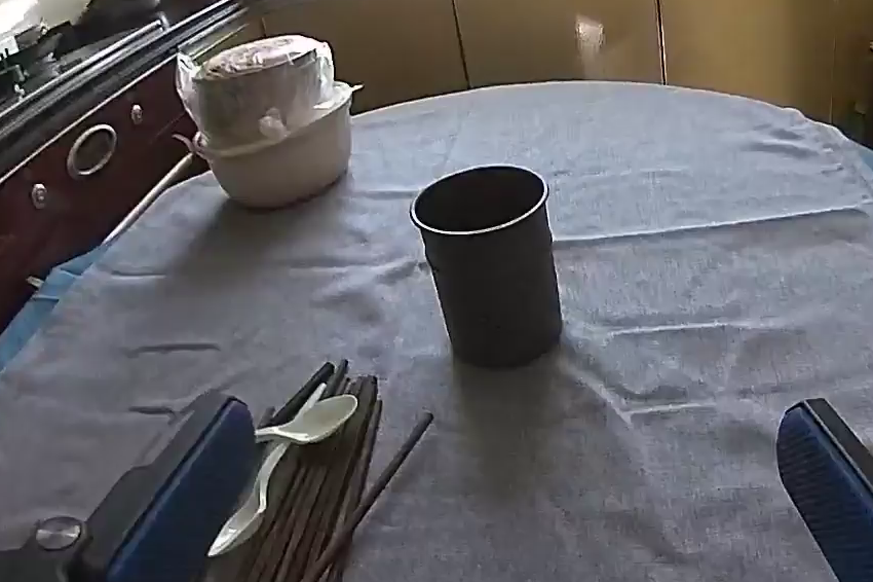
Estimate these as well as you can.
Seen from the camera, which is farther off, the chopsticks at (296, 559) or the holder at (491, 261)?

The holder is the more distant one.

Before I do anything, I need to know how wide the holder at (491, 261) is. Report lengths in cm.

The holder at (491, 261): about 7.2 cm.

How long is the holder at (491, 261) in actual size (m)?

Looks like 0.127 m.

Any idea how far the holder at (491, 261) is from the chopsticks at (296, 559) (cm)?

19.3 cm

